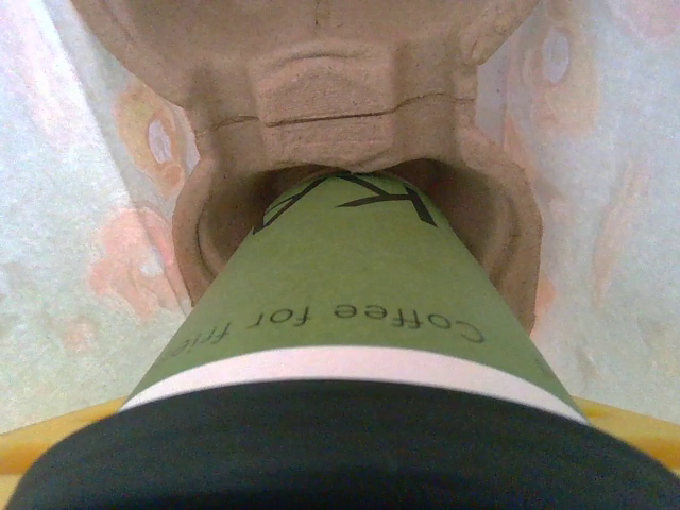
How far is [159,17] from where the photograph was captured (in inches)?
4.02

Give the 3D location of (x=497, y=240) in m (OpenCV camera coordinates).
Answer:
(0.049, -0.005, 0.126)

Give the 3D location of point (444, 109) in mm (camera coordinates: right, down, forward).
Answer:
(28, -37, 106)

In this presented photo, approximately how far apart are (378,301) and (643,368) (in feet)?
0.679

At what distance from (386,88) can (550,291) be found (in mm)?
131

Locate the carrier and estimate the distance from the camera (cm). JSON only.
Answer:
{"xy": [330, 101], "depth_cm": 10.1}

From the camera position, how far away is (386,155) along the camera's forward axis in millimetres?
110

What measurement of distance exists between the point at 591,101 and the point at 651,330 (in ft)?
0.394

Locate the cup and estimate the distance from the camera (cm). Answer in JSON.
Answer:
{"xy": [351, 308], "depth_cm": 6.7}

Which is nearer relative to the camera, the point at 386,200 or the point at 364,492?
the point at 364,492

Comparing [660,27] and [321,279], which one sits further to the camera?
[660,27]

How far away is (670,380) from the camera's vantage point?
21.1cm

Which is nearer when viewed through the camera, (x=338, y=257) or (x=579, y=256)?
(x=338, y=257)

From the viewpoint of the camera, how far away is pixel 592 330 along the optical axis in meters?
0.195

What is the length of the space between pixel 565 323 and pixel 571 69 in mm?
114

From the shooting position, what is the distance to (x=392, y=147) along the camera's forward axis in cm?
10.8

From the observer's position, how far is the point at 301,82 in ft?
0.326

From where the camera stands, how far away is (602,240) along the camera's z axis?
16.7 cm

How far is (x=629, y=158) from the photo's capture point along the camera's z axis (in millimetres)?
148
